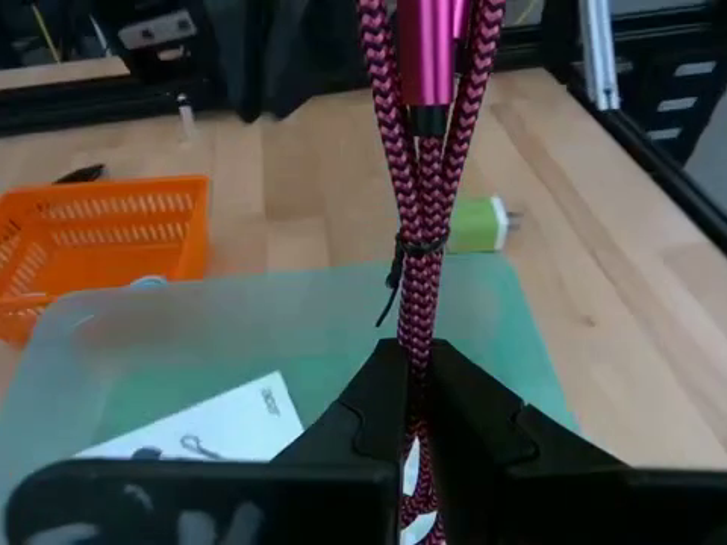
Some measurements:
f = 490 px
Of the spot at x=212, y=255 and the spot at x=24, y=179, which sits deeper in the scene?
spot at x=24, y=179

In this picture, how far from the camera is the spot at x=41, y=82 (mm)?
573

how far apart the spot at x=62, y=123 and the spot at x=439, y=34
I need it in mm.
564

